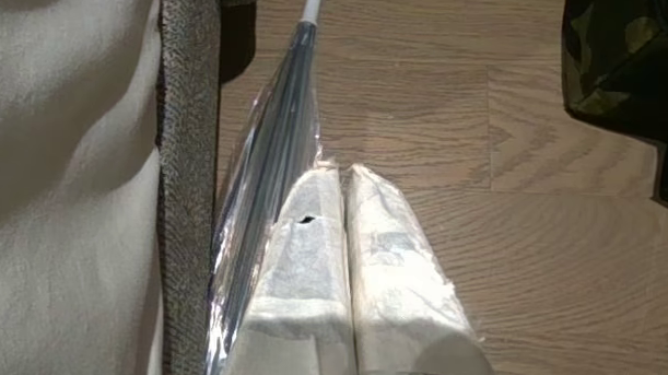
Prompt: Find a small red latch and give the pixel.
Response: I can't see the small red latch here.

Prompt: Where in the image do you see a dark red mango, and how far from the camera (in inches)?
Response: There isn't a dark red mango in this view.

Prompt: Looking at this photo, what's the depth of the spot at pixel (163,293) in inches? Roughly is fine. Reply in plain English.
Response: The estimated depth of the spot at pixel (163,293) from the camera is 13 inches.

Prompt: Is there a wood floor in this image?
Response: yep

